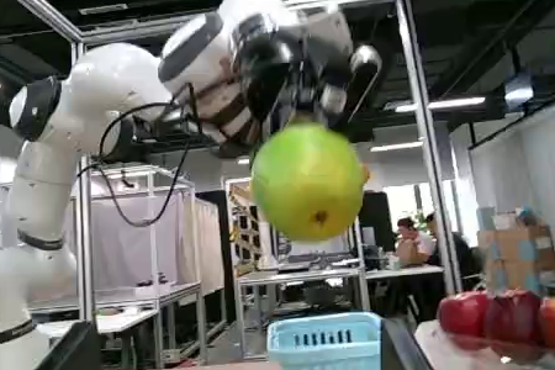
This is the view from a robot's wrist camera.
Question: If this image were projected onto a thin screen and watched from behind the screen, would the fruit at pixel (308,176) appear to the right or left of the apple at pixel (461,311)?
(A) right (B) left
Answer: (A) right

Question: Pulling a string tight with the apple as the anchor and the fruit at pixel (308,176) as the far end, which way does it stretch in the image, right or left?
(A) right (B) left
Answer: (B) left

Question: To focus on the fruit at pixel (308,176) instead of the apple, should a photographer set the lens nearer or farther?
(A) nearer (B) farther
Answer: (A) nearer

Question: If the fruit at pixel (308,176) is ranked as less distant from the camera than the apple, is that ranking correct or wrong?
(A) wrong (B) correct
Answer: (B) correct

